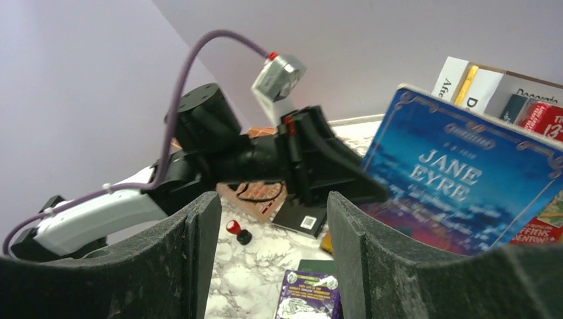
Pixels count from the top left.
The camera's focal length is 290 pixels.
### Quick one: how much further out is the spot at (421, 58) than the spot at (451, 149) in cm? A rough figure will do. Digits only.
48

### How much farther into the scene does the spot at (220, 83) lie than the spot at (409, 26) in cm? A rough figure will do. Digits only.
45

### How far from the camera would you say the spot at (389, 236) is in cm? A rough figure will do. Digits only.
9

### What's the distance from my viewpoint to the spot at (119, 271) in cm? A rough figure will do. Digits only.
6

### what is distance of the spot at (361, 97) to the camera
I need it in cm. A rough figure will do. Digits only.
90

### If I drew a straight line from the spot at (421, 58) to the spot at (409, 26), how long would it be in cm? A rough figure will do. Digits only.
9

